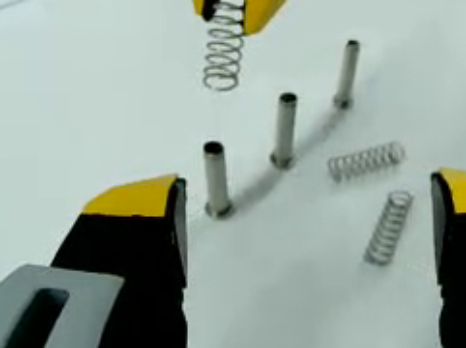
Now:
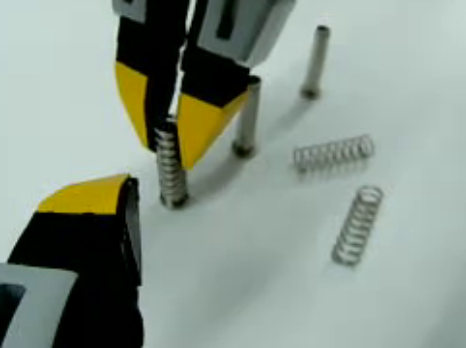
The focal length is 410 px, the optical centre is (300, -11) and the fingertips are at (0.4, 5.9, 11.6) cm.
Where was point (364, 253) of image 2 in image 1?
[395, 254]
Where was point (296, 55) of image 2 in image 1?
[329, 65]
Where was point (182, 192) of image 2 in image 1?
[226, 202]
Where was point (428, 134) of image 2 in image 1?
[456, 137]
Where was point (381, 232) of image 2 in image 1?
[411, 233]
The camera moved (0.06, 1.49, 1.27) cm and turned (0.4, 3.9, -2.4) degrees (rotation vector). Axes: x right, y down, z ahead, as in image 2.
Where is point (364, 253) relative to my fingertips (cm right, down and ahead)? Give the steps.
In image 1: (395, 254)
Lens distortion: too large to triangulate
Depth ≈ 18.8 cm
Right of the camera ≈ 3.5 cm
Down from the camera ≈ 14.4 cm
From the fingertips = (right, down, depth) − fingertips = (3.5, 14.4, 18.8) − (0.4, 5.9, 11.6) = (3.1, 8.5, 7.2) cm
Would closing now pinch that exact spot? no
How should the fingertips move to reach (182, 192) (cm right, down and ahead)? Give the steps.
In image 1: (226, 202)
Lens distortion: too large to triangulate
Depth ≈ 19.7 cm
Right of the camera ≈ -6.4 cm
Down from the camera ≈ 11.0 cm
From the fingertips = (right, down, depth) − fingertips = (-6.4, 11.0, 19.7) − (0.4, 5.9, 11.6) = (-6.8, 5.1, 8.1) cm
Would closing now pinch that exact spot? no
